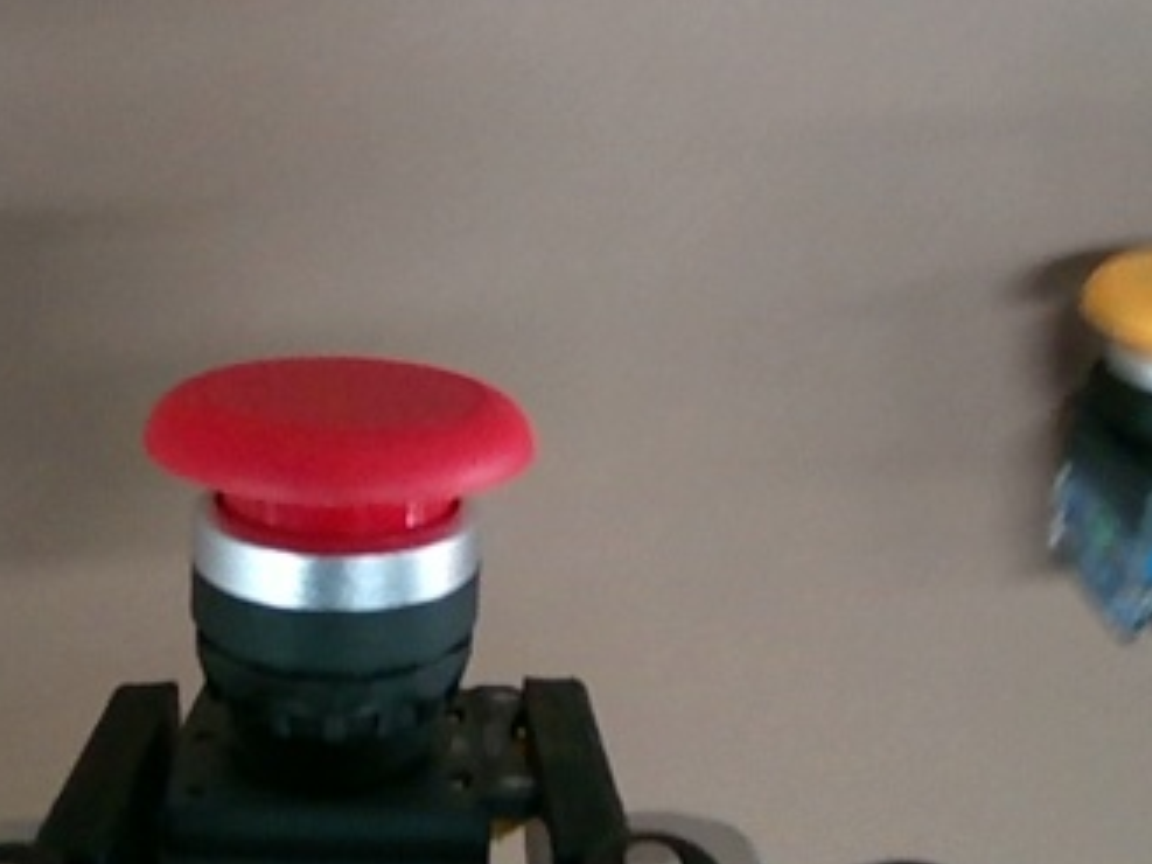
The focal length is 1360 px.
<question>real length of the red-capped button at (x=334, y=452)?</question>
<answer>1.5in</answer>
